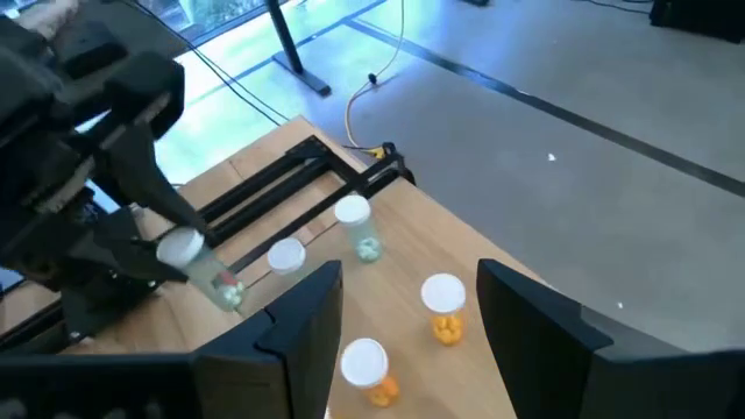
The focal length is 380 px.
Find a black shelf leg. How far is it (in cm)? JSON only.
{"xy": [288, 58], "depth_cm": 258.2}
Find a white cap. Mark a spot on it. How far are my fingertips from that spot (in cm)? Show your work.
Where the fingertips would meet: pixel (416, 274), depth ~ 10.9 cm
White cap: pixel (363, 355), depth ~ 21.4 cm
Forward = object depth - fingertip depth = 21.4 - 10.9 = 10.5 cm
Right of the fingertips ~ -2.0 cm
Down from the fingertips ~ 6.4 cm
Distance = sqrt(forward**2 + right**2 + down**2) = sqrt(10.5**2 + (-2.0)**2 + 6.4**2) = 12.5 cm
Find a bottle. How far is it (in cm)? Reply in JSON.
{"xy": [353, 205], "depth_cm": 28.9}
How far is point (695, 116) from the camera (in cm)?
167.7
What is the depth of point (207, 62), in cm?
291.7
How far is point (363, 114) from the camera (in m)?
2.194
